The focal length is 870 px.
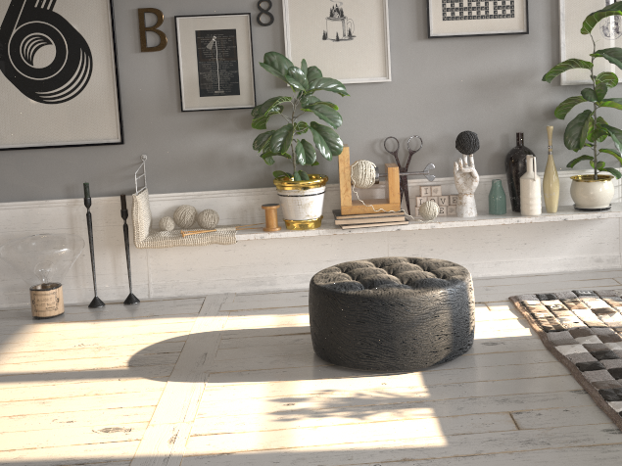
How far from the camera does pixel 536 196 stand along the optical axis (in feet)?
15.3

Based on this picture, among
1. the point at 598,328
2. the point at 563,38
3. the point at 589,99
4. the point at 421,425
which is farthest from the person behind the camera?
the point at 563,38

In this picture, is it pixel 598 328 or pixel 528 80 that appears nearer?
pixel 598 328

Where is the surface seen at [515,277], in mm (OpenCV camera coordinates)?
(1183, 258, 4968)

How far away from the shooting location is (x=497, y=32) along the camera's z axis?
4.77 m

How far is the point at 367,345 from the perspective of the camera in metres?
3.55

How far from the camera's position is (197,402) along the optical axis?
11.2ft

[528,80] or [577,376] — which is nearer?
[577,376]

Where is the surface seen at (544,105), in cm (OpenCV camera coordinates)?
(134, -73, 487)

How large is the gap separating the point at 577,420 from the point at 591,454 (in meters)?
0.26

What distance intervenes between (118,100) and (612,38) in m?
2.81

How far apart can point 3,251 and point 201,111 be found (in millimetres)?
1256

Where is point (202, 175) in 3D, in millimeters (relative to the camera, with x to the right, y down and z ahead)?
(-611, -327, 4944)

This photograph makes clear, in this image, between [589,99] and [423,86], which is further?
[423,86]

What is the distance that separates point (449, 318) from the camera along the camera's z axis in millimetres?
3573

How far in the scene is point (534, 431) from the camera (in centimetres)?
295

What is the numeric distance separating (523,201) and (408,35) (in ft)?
3.70

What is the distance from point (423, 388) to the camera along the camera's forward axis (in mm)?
3403

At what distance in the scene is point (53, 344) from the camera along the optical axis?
431 cm

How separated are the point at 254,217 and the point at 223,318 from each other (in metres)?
0.70

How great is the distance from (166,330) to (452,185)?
1788mm

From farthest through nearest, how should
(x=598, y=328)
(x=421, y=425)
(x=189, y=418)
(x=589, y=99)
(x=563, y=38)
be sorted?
(x=563, y=38) > (x=589, y=99) > (x=598, y=328) > (x=189, y=418) > (x=421, y=425)

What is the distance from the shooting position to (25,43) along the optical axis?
15.7 feet
